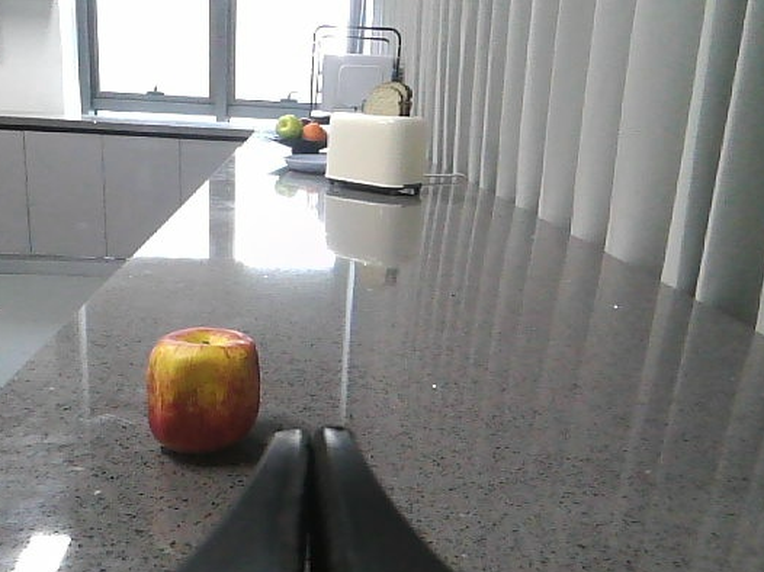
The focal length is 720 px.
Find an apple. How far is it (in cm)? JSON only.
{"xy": [205, 388], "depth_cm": 40.2}
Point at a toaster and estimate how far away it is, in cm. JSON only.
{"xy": [375, 150], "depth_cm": 161.8}
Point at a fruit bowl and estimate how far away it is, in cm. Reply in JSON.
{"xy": [301, 132], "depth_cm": 240.8}
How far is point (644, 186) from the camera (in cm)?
101.7
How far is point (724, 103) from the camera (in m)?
0.82
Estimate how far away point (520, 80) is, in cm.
157.8
